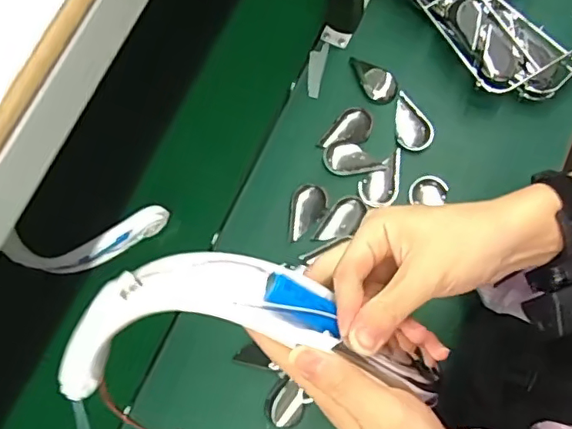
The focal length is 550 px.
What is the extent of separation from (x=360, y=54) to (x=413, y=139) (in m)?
0.154

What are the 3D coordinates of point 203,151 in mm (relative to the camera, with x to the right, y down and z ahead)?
(-125, -97, 860)

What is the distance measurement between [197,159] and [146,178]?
82 millimetres

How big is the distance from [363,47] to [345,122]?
12.8 cm

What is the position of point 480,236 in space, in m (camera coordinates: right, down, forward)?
(0.114, 0.013, 0.309)

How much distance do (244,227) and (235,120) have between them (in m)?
0.201

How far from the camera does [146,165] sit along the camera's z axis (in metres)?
0.828

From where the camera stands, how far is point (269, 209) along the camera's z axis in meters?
0.745

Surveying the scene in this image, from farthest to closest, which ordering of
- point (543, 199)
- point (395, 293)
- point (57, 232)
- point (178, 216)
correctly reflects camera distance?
point (178, 216), point (57, 232), point (543, 199), point (395, 293)

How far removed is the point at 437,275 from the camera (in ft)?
0.986

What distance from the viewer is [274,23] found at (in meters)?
0.780

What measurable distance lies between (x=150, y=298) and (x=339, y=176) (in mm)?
466

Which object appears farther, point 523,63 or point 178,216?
point 178,216

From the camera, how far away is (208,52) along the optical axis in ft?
2.587

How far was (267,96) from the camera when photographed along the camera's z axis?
0.859 meters

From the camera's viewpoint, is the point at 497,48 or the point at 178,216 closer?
the point at 497,48

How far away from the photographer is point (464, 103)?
76.5 cm

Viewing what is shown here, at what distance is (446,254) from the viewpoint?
303 mm

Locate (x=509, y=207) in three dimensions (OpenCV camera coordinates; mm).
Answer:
(139, -4, 327)

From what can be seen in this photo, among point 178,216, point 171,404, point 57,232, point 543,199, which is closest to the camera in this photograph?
point 543,199

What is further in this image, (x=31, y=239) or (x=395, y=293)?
(x=31, y=239)

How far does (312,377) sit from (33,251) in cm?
58.2

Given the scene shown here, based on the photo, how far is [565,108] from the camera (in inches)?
29.82
